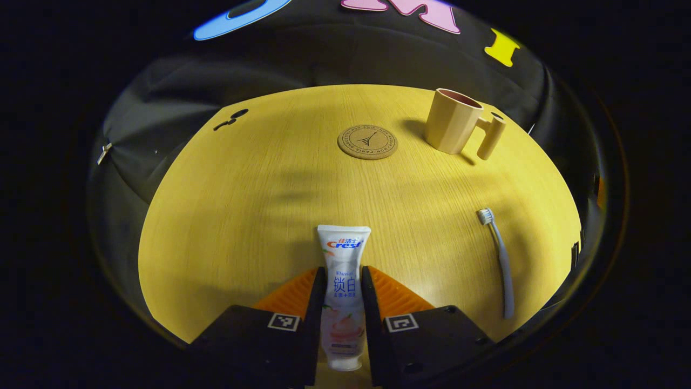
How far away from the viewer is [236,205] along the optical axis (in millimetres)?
195

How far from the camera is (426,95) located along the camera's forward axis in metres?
0.416

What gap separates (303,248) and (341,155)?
6.04 inches

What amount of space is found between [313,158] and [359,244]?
6.17 inches

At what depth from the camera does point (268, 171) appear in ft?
0.746

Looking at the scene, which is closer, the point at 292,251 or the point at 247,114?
the point at 292,251

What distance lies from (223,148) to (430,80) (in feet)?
2.128

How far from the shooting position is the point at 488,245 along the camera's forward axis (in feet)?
0.494

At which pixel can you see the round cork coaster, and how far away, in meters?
[367, 142], 0.255 meters

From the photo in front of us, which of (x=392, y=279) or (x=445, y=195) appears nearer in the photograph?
(x=392, y=279)

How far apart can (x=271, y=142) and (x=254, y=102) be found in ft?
1.011

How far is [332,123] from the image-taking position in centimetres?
29.5

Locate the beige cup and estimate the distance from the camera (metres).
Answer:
(453, 121), 0.190 metres

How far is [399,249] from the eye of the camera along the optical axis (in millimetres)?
160

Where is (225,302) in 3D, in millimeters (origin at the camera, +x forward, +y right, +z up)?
(120, -130, -129)

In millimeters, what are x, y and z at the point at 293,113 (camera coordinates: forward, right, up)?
(333, -116, 216)

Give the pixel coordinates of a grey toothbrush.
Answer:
[507, 280]

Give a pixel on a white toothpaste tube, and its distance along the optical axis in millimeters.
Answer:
[343,281], 120 millimeters

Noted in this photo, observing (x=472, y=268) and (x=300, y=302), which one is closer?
(x=300, y=302)

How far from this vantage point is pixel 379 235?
170 millimetres

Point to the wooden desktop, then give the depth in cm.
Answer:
(243, 216), 18.5 cm

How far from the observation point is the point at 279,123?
0.306 meters
